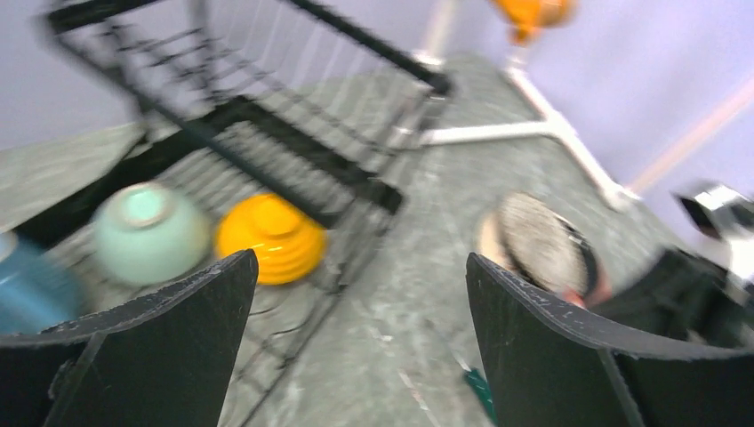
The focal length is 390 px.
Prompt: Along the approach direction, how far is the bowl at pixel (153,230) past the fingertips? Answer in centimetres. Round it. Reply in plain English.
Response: The along-axis distance from the fingertips to the bowl at pixel (153,230) works out to 15 centimetres.

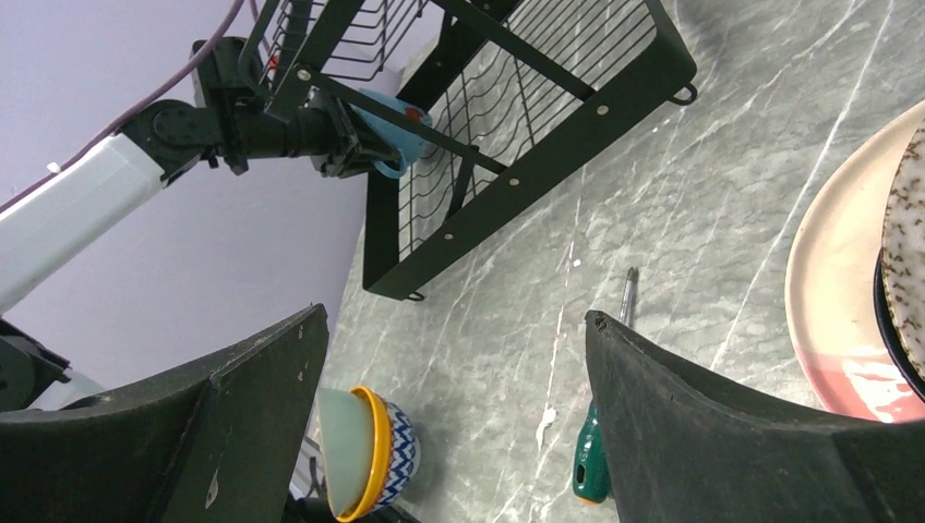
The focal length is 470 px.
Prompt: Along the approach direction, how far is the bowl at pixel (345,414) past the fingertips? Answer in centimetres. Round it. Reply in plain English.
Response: The along-axis distance from the fingertips to the bowl at pixel (345,414) works out to 9 centimetres.

